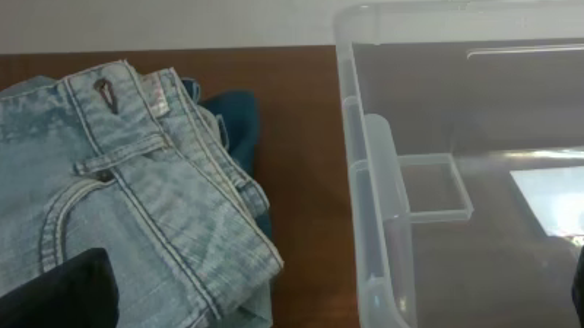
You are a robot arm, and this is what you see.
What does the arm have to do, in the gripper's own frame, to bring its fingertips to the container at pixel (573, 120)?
Right by 7.7 in, down by 4.9 in, forward by 11.8 in
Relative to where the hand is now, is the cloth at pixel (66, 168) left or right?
Left
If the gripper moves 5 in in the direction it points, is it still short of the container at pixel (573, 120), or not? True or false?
True
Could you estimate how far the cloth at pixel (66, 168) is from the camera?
10.5 in
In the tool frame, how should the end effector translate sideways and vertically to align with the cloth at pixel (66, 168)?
Left by 6.3 in, down by 3.1 in
